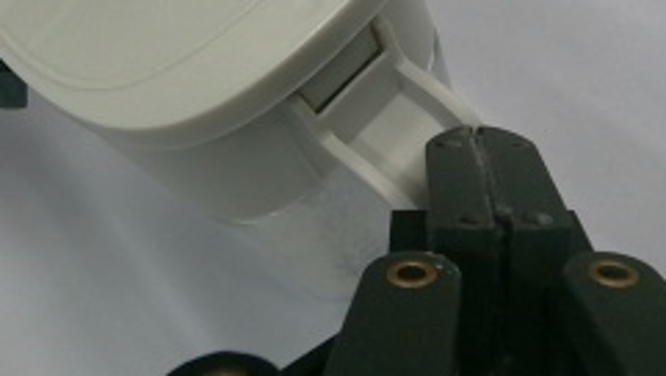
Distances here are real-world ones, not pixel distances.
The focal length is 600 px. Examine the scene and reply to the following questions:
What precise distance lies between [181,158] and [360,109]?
0.114 ft

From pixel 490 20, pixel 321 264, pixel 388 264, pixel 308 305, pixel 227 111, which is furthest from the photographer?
pixel 490 20

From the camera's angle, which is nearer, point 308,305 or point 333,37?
point 333,37

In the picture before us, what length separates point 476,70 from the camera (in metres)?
0.212

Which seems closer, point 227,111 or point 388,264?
point 388,264

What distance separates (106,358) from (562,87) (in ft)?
0.580

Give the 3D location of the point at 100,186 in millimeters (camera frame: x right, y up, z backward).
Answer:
(-87, 1, -248)

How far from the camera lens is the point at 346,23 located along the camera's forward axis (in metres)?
0.105

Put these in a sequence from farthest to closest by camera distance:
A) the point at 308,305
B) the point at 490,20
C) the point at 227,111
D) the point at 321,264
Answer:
the point at 490,20, the point at 308,305, the point at 321,264, the point at 227,111

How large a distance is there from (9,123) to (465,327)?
0.260 meters

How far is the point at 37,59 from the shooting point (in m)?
0.116

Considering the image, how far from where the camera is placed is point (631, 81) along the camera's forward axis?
0.189 metres

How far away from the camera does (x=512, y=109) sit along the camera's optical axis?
200 mm

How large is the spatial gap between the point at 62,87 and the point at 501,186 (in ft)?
0.256

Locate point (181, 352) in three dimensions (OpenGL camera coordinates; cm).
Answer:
(-4.7, -5.2, -20.4)

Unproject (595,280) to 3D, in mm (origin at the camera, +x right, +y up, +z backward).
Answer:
(31, -11, -69)

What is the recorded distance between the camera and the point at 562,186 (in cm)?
18.2

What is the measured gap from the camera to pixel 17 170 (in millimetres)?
267

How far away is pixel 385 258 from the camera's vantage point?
0.077 m

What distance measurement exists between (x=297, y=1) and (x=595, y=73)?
132 mm

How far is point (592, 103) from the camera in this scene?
0.191m

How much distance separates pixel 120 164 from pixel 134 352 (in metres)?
0.076

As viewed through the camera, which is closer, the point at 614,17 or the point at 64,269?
the point at 614,17
